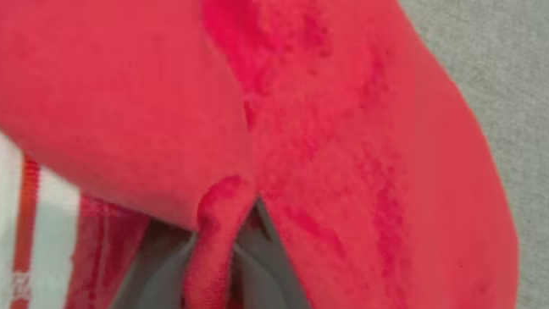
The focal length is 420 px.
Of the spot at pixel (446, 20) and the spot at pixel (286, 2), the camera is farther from the spot at pixel (446, 20).
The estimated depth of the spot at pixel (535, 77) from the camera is 18 cm.
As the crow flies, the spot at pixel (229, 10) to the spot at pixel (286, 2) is 2 cm.
